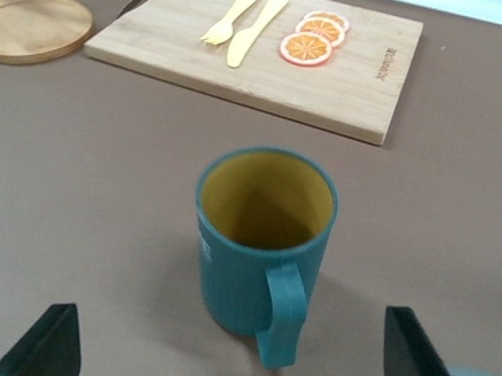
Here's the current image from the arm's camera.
Robot: what's my move to the cup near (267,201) in my own frame, on all axes? Give it in metres. -> right: 0.012, up: 0.007, forward: 0.176
